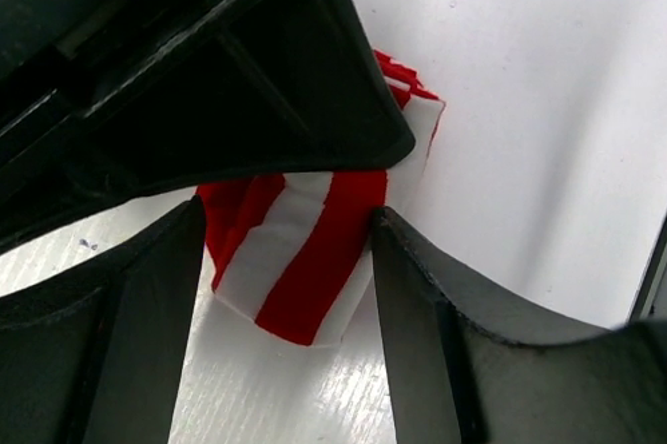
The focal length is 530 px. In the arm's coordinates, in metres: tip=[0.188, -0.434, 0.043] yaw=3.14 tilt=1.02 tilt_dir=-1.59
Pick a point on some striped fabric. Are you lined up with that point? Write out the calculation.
Striped fabric: pixel (285, 232)
Spot straight below the gripper: (287, 217)
Offset right in the picture: about -0.001 m
Offset up in the picture: about -0.005 m
Picture right, in the arm's axes = (cos(yaw), sin(yaw)) = (cos(3.14), sin(3.14)) = (-1.000, 0.002)
Picture up, in the arm's axes = (-sin(yaw), cos(yaw)) = (-0.002, -1.000)
Move = offset right * picture right + offset up * picture up = -0.001 * (-1.000, 0.002) + (-0.005) * (-0.002, -1.000) = (0.001, 0.005) m
Goal = tip + move = (0.188, -0.434) + (0.001, 0.005) = (0.189, -0.429) m
Length of the move = sqrt(0.001^2 + 0.005^2) = 0.005 m
Lined up (within 0.02 m)? 0.005 < 0.02, so yes
